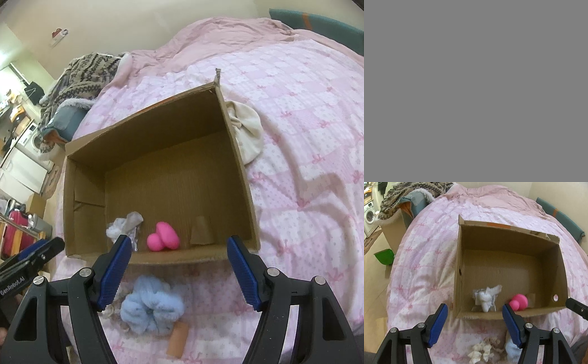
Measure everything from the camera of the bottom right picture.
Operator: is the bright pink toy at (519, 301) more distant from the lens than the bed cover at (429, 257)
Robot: No
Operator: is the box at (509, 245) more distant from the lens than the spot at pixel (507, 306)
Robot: Yes
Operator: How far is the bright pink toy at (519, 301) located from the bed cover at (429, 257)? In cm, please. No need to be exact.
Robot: Around 30 cm.
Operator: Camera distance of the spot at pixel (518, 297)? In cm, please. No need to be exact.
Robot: Its depth is about 24 cm.
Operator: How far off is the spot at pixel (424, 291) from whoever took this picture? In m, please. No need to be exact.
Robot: The spot at pixel (424, 291) sits about 0.26 m away.
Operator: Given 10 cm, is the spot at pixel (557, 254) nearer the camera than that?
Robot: No
